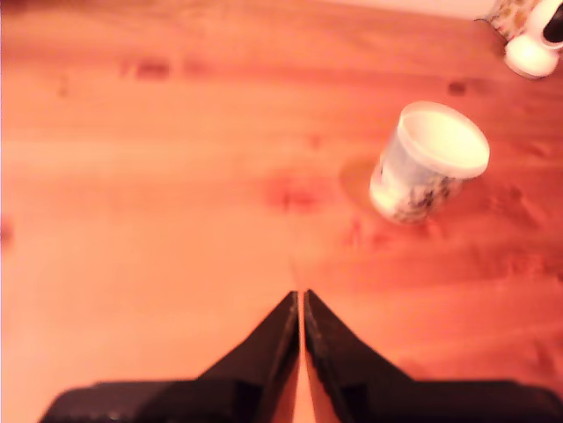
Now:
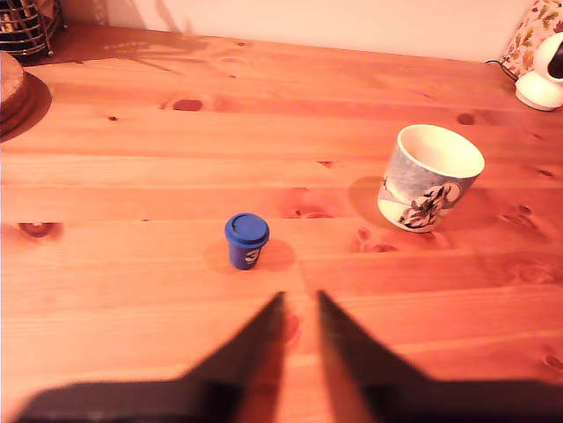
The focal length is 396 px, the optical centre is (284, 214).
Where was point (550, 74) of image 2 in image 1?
[545, 39]
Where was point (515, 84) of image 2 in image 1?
[505, 47]
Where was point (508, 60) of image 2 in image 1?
[496, 19]
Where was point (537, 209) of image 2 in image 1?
[529, 193]
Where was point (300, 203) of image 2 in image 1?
[287, 190]
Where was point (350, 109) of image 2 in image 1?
[336, 76]
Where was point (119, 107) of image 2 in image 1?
[69, 75]
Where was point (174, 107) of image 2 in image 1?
[137, 74]
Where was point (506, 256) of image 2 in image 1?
[499, 244]
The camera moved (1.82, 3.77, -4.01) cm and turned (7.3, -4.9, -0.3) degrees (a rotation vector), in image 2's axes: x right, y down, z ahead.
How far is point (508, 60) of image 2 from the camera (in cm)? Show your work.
Match in image 1: (496, 19)
Lens distortion: small
Without the rotation = (496, 19) rotated by (-7.3, 4.9, 0.3) degrees = (530, 72)
Shift in x = 530 − 508 = 22 px
Pixels from centre = 530 − 284 = 246 px
Depth = (focal length × move right − pixels from centre × move ahead) / shift = (396 × 1.82 − 246 × (-4.01)) / 22 = (720.72 − (-986.46)) / 22 = 1707.18 / 22 = 77.6 cm
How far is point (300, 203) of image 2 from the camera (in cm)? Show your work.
Match in image 1: (287, 190)
Lens distortion: small
Without the rotation = (287, 190) rotated by (-7.3, 4.9, 0.3) degrees = (321, 241)
Shift in y = 241 − 203 = 38 px
Pixels from centre = 241 − 214 = 27 px
Depth = (focal length × move down − pixels from centre × move ahead) / shift = (396 × 3.77 − 27 × (-4.01)) / 38 = (1492.92 − (-108.27)) / 38 = 1601.19 / 38 = 42.1 cm
